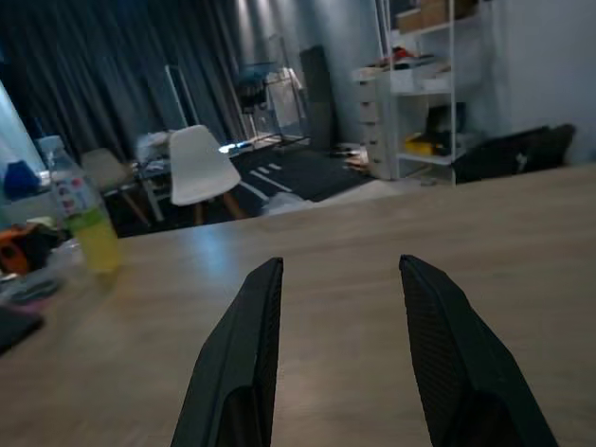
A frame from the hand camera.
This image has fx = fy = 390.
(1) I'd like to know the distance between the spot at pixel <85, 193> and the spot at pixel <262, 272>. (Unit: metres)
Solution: Best guess: 0.526 m.
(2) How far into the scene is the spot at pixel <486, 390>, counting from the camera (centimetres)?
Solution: Approximately 6.5 cm.
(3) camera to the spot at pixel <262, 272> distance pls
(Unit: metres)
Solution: That's 0.095 m.
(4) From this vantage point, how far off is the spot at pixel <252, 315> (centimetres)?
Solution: About 7.9 cm.
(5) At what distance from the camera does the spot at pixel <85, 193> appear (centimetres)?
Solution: I'd estimate 53.3 cm.
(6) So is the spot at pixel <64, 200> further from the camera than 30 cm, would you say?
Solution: Yes.
